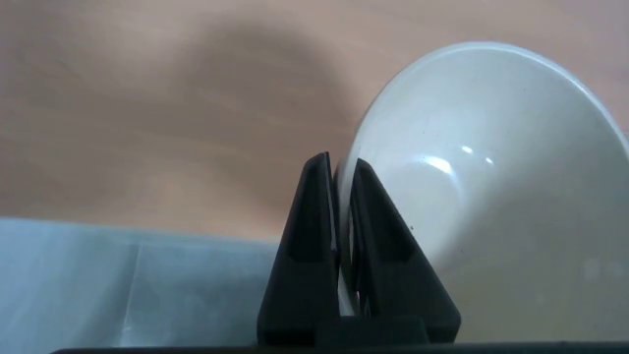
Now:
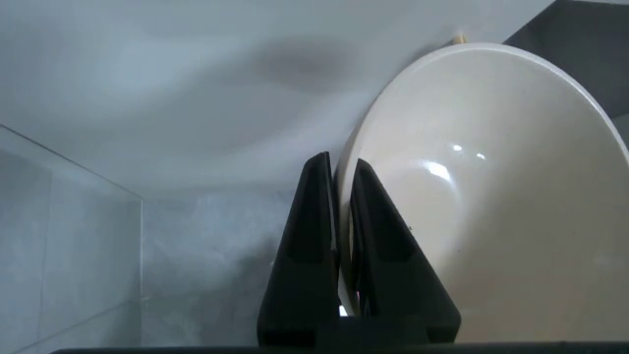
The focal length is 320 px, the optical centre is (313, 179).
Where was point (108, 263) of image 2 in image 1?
[103, 297]
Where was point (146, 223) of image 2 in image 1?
[139, 259]
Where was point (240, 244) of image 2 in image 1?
[217, 289]
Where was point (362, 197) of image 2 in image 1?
on the gripper
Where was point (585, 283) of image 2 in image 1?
out of view
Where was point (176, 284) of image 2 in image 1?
[154, 317]
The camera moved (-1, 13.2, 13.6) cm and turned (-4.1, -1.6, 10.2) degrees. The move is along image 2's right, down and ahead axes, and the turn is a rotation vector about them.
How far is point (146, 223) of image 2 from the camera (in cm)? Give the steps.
Match in image 1: (139, 259)
Lens distortion: small
Without the rotation = (139, 259) rotated by (4.1, 1.6, -10.2) degrees = (168, 262)
Parallax in y = 262 - 223 = 39 px
Pixels from centre = 262 - 179 = 83 px
Depth = (focal length * move down - pixels from centre * move ahead) / parallax = (320 * 13.2 - 83 * 13.6) / 39 = (4224 - 1128.8) / 39 = 3095.2 / 39 = 79.4 cm
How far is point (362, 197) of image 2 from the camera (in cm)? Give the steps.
Match in image 1: it moves with the camera, so can't triangulate
Depth ~ 9.7 cm
